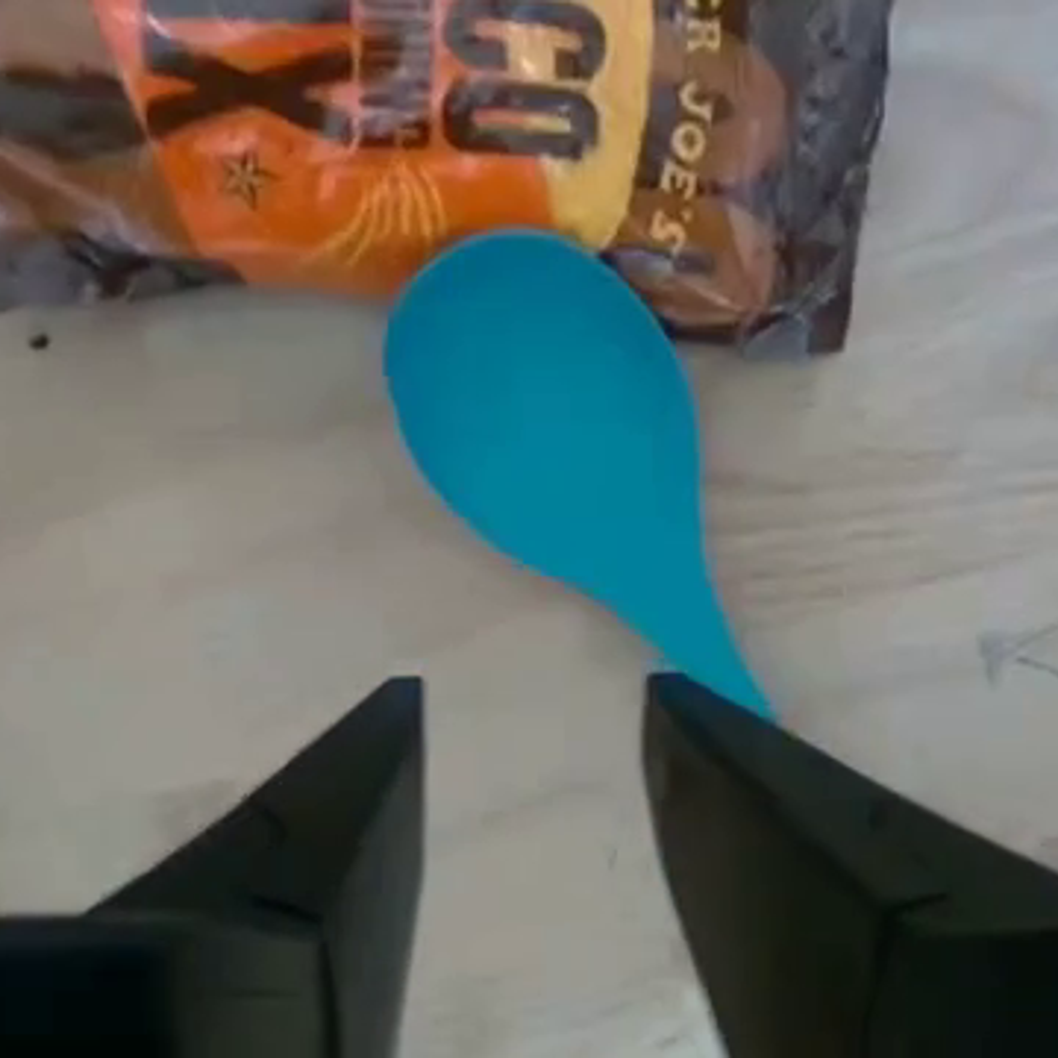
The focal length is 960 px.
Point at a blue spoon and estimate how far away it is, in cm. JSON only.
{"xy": [562, 471], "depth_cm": 13.1}
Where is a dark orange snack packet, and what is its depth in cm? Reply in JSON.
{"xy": [371, 119], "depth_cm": 11.1}
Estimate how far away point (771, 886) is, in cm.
7.4
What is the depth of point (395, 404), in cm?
12.7
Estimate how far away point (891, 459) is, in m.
0.13
